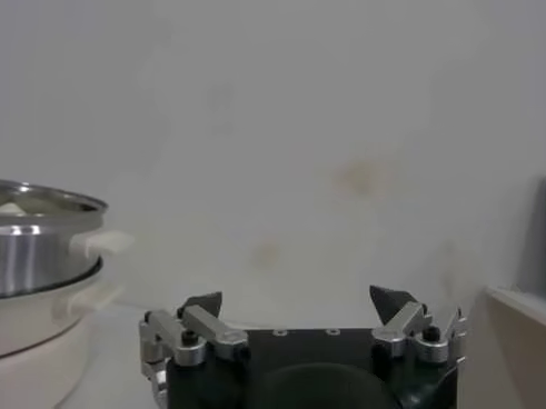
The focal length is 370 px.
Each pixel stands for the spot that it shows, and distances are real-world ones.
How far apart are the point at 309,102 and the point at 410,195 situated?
26.6 centimetres

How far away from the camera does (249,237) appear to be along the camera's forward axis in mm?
718

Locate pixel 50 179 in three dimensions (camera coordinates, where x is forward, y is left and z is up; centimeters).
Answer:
(73.0, 43.9, 4.9)

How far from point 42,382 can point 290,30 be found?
64.6 cm

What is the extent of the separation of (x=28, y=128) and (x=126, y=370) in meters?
0.518

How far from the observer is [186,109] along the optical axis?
2.367 feet

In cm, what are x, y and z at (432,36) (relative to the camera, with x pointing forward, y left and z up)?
(68.4, -30.0, 31.7)

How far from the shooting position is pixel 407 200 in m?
0.711

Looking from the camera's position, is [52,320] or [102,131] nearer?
[52,320]

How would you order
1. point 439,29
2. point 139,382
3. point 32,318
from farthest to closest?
point 439,29 → point 139,382 → point 32,318

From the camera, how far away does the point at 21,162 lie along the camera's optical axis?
28.53 inches

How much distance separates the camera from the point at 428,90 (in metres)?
0.694

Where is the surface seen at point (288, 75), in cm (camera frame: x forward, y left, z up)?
(69.2, -3.0, 24.3)

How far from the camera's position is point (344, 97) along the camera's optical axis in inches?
27.35

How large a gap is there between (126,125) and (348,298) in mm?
558

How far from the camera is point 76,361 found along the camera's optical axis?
407 mm

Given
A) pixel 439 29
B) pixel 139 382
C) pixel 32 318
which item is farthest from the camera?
pixel 439 29

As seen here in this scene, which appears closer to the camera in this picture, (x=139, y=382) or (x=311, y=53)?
(x=139, y=382)

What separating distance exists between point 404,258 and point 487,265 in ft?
0.569

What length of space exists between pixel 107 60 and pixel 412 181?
0.638 m

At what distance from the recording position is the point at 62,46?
28.17 inches

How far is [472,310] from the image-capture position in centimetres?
72.9

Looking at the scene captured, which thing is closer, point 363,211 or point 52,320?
point 52,320
